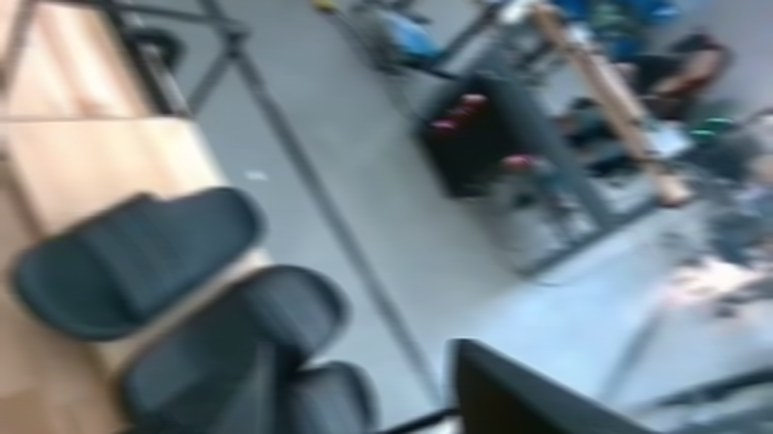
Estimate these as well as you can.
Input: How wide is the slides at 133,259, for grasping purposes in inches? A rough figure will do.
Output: 4 inches.
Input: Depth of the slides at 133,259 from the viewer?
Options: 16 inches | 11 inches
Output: 16 inches
